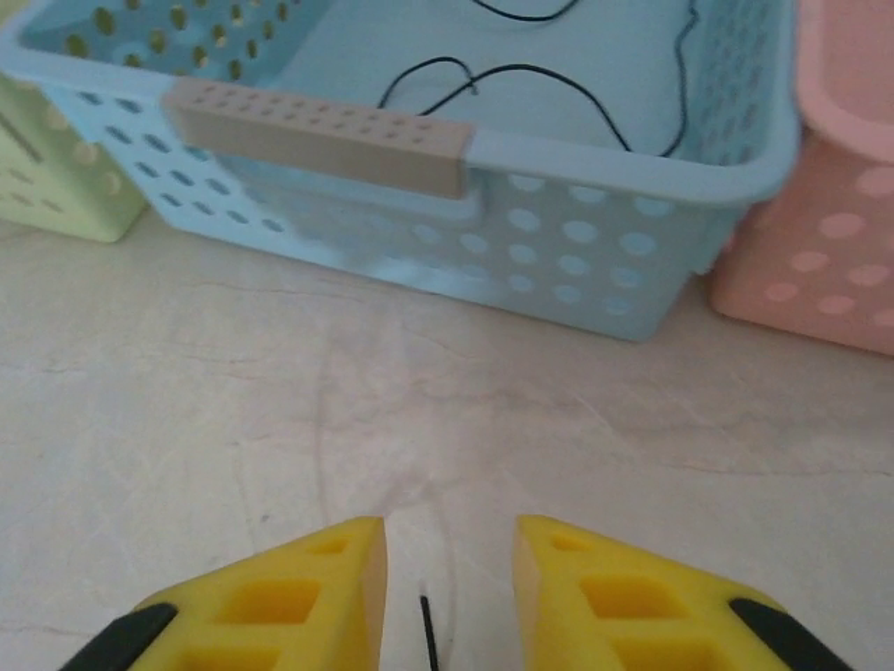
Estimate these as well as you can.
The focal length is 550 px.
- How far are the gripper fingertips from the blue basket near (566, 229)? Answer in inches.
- Close to 3.2in.
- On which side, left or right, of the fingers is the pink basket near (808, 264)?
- Pretty sure it's right.
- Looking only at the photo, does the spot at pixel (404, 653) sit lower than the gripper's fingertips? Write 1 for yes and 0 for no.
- 1.
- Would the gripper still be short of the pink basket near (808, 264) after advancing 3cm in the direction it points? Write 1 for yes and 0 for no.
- 1
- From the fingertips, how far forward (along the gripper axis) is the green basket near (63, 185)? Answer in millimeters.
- I'd say 129mm.
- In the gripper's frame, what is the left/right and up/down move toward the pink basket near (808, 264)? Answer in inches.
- It's 3.8in to the right and 1.0in up in the gripper's frame.
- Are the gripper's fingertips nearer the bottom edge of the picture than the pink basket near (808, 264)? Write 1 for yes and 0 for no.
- 1.
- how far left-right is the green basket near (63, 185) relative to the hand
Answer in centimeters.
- 13.6cm to the left, approximately.
